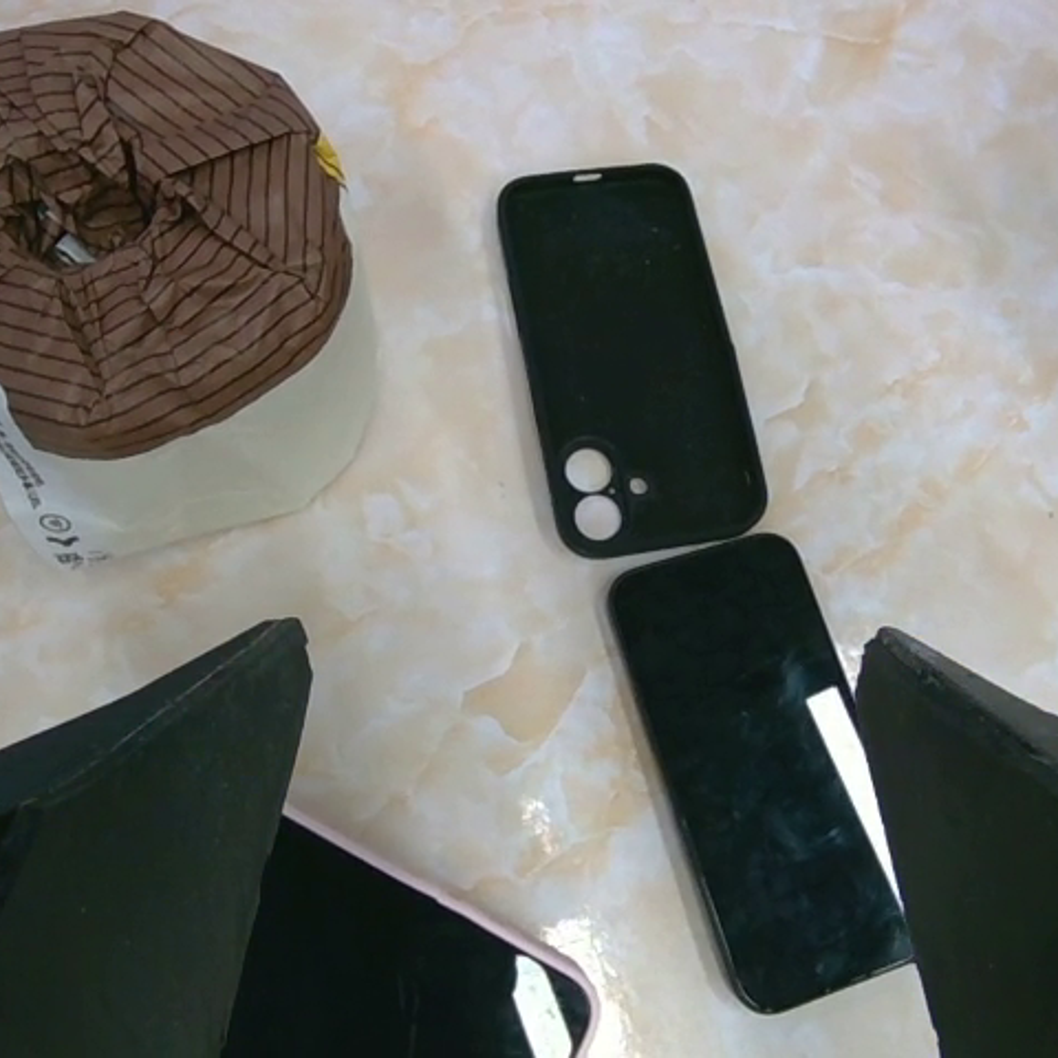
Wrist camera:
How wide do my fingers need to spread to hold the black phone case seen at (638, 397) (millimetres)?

78 mm.

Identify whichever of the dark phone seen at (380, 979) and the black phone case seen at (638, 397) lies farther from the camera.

The black phone case.

